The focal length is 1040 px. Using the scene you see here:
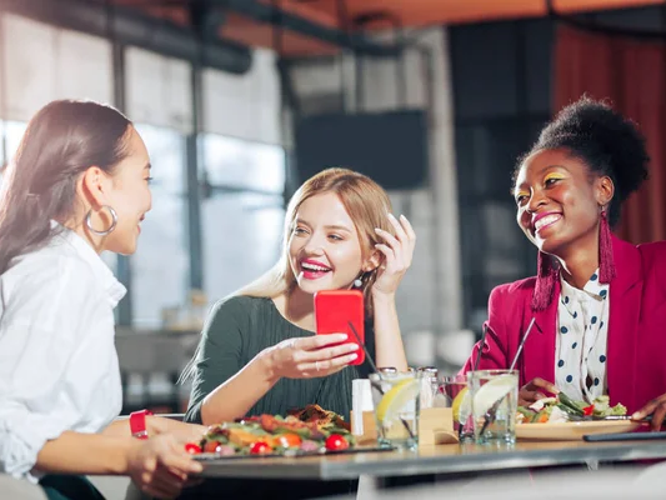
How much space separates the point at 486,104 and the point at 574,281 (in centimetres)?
843

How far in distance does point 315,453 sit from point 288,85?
955cm

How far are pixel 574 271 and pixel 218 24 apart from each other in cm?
800

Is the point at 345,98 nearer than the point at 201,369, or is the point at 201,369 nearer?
the point at 201,369

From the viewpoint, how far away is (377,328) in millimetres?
2295

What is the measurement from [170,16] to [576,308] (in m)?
7.88

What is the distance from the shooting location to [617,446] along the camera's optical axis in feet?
5.60

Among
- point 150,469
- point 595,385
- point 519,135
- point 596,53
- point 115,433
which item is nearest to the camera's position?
point 150,469

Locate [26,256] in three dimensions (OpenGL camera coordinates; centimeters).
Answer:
(-53, -1, -179)

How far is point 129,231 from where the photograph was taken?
6.38 ft

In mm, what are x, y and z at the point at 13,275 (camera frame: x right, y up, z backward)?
(-542, -43, -1757)

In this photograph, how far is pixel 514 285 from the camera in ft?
8.76

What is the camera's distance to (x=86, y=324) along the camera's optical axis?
1.76m

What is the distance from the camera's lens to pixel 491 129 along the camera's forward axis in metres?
10.7

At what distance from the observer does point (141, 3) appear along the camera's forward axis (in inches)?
376

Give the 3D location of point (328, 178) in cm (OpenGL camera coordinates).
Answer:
(-1, 17, -243)

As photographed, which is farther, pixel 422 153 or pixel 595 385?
pixel 422 153

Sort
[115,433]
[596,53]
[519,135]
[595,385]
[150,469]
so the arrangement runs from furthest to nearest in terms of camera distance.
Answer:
[519,135] > [596,53] > [595,385] > [115,433] > [150,469]

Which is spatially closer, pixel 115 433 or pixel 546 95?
pixel 115 433

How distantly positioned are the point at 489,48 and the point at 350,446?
945 centimetres

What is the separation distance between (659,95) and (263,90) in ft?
13.5

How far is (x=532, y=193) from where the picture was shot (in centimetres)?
255

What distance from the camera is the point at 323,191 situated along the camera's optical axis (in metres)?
2.40
